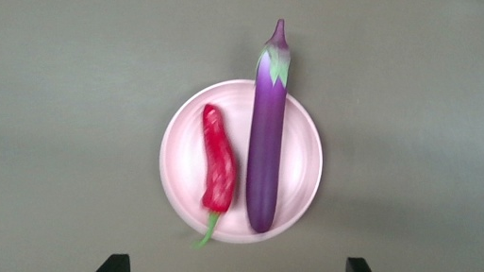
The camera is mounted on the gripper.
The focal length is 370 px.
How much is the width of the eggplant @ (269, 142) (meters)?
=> 0.03 m.
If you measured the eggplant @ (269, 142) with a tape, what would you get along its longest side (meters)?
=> 0.25 m.
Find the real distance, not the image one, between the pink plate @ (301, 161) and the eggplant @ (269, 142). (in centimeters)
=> 7 cm.
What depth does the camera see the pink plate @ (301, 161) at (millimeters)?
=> 463 mm.
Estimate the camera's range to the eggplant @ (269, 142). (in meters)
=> 0.42 m.
